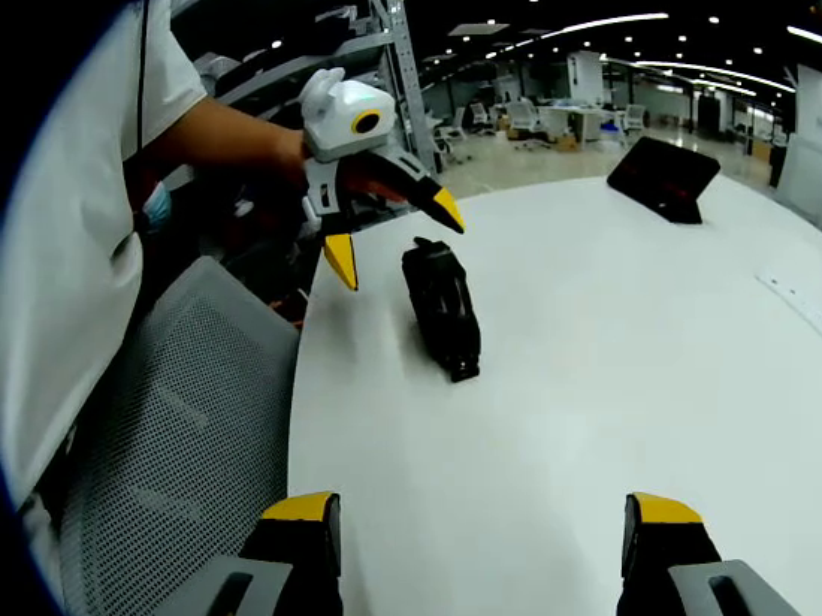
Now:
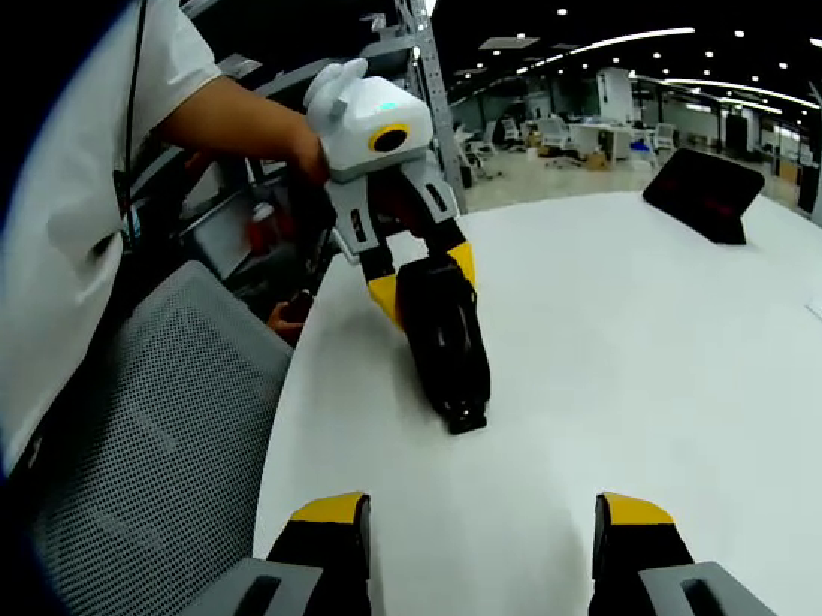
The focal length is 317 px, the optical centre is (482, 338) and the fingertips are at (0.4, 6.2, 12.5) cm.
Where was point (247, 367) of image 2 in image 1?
[262, 348]
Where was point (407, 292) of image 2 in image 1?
[413, 272]
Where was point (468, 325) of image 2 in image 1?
[462, 294]
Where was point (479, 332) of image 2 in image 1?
[469, 302]
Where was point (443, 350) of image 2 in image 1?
[443, 315]
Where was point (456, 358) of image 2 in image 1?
[456, 322]
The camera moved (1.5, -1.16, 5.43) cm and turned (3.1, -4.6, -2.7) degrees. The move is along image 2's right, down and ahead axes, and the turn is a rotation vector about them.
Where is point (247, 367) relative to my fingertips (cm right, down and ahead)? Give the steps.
In image 1: (262, 348)
Lens distortion: too large to triangulate
Depth ≈ 24.3 cm
Right of the camera ≈ -22.7 cm
Down from the camera ≈ 2.7 cm
From the fingertips = (right, down, depth) − fingertips = (-22.7, 2.7, 24.3) − (0.4, 6.2, 12.5) = (-23.1, -3.5, 11.8) cm
Would the fingertips close on that exact spot? no
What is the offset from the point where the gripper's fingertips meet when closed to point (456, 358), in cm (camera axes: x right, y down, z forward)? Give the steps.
In image 1: (456, 322)
Lens distortion: small
Corrected for the turn = (456, 322) rotated by (-3.1, 4.6, 2.7) degrees = (482, 339)
Disparity in x = 482 − 456 = 26 px
Pixels from centre = 482 − 482 = 0 px
Depth = (focal length × move right − pixels from centre × move ahead) / disparity = (317 × 1.5 − 0 × 5.43) / 26 = (475.5 − 0) / 26 = 475.5 / 26 = 18.3 cm
Right of the camera = (x − centre x) × depth / focal length = (456 − 482) × 18.3 / 317 = -1.5 cm
Down from the camera = (y − centre y) × depth / focal length = (358 − 338) × 18.3 / 317 = 1.2 cm
From the fingertips = (right, down, depth) − fingertips = (-1.5, 1.2, 18.3) − (0.4, 6.2, 12.5) = (-1.9, -5.0, 5.8) cm
Would the fingertips close on that exact spot? no
